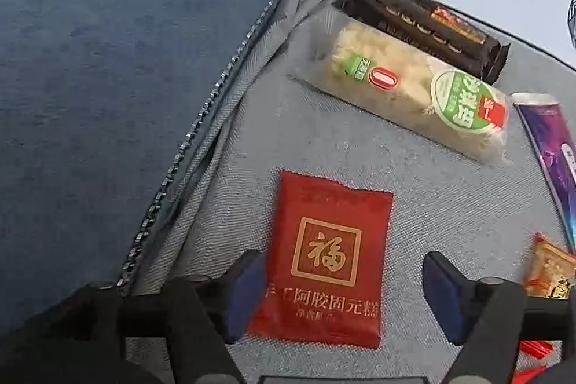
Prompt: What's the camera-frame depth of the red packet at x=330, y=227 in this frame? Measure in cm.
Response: 19.6

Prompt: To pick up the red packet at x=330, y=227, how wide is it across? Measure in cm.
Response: 5.2

